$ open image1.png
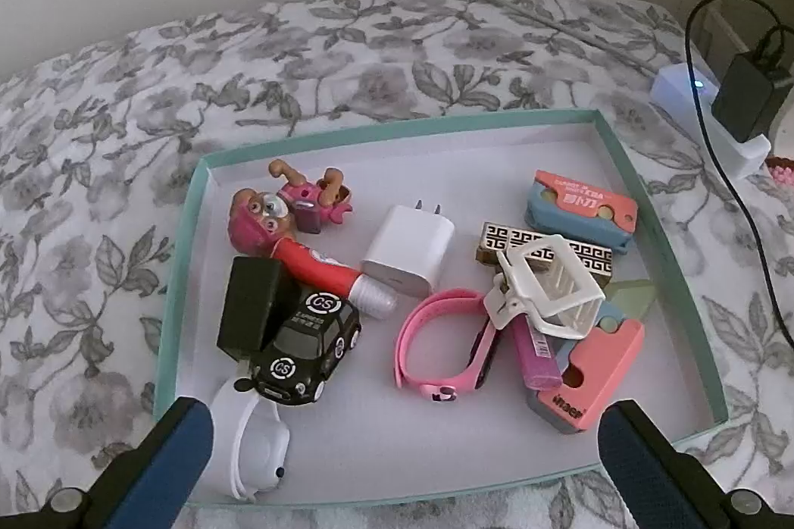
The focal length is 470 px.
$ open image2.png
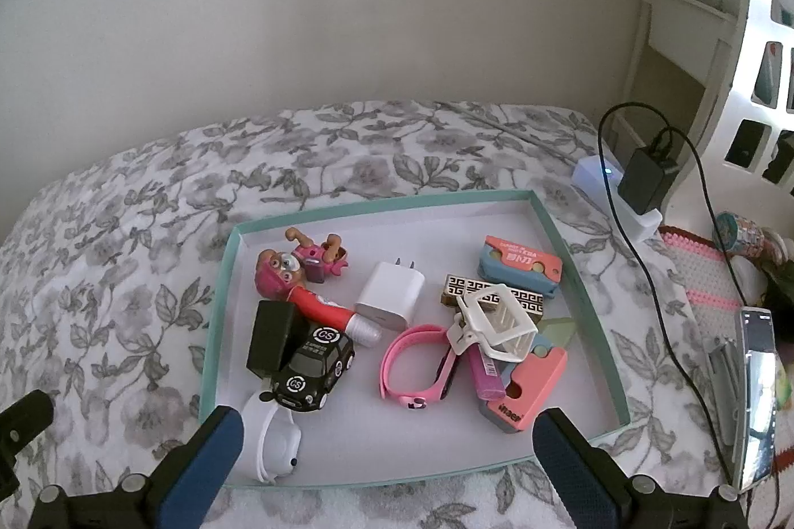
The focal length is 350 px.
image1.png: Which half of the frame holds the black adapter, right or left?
right
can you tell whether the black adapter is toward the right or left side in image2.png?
right
